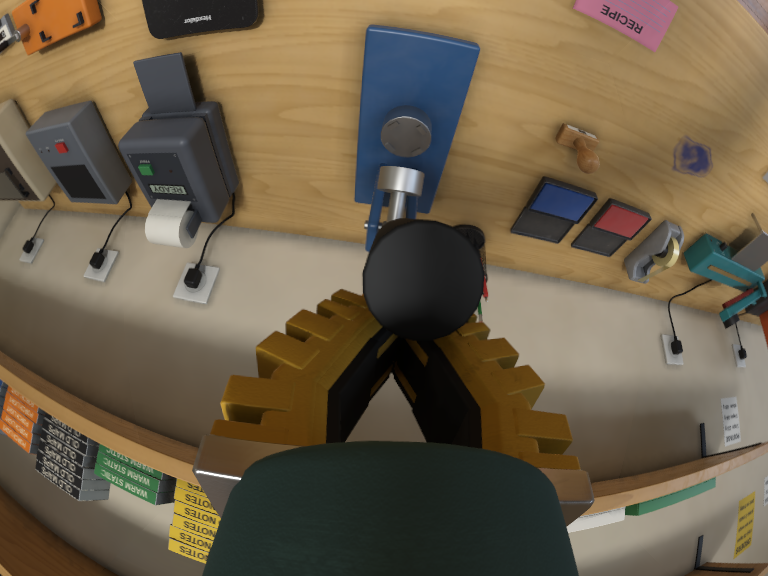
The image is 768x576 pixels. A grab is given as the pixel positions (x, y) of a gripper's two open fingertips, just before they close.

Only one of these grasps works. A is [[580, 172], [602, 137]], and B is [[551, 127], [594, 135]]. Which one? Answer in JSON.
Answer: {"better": "A", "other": "misses"}

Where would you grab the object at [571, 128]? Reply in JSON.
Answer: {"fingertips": [[570, 156], [597, 150]]}

